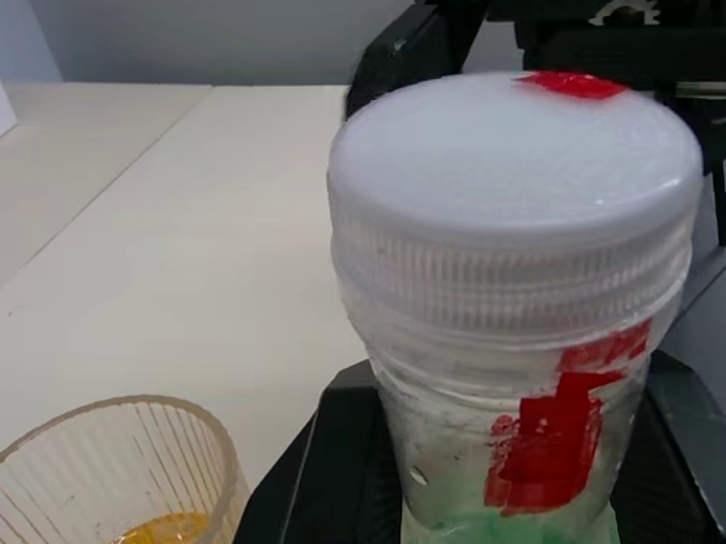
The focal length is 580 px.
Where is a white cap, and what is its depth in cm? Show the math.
Position in the image: (443, 162)
Edges: (330, 206), (695, 206)
Span in pixels = 695 − 330 = 365 px
Actual span ≈ 3.6 cm
Distance from the camera = focal length × actual span / span in pixels = 580 × 3.6 / 365 = 5.7 cm
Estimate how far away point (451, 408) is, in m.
0.061
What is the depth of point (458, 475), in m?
0.067
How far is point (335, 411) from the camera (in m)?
0.069
